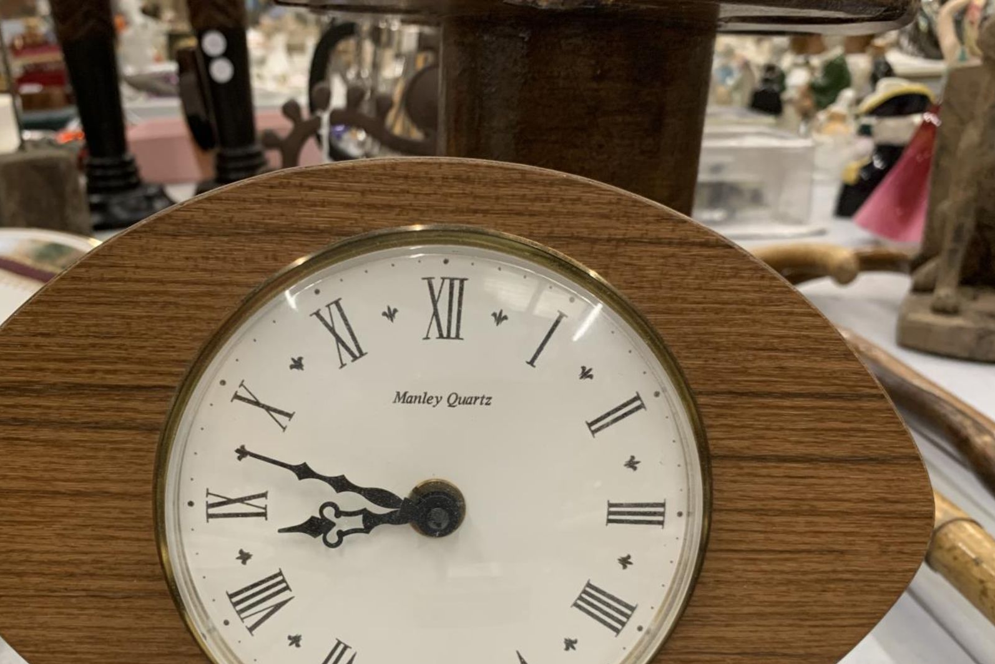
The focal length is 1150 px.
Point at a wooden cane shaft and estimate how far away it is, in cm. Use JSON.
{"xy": [829, 260], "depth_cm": 51.5}
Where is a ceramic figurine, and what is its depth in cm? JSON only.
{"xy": [886, 137], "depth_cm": 65.9}
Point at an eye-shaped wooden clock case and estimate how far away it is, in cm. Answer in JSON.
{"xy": [193, 267], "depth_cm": 24.5}
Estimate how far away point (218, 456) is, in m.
0.26
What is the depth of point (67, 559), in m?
0.26
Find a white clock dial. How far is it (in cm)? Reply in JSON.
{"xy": [432, 498], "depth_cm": 25.8}
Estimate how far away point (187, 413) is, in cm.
25.2
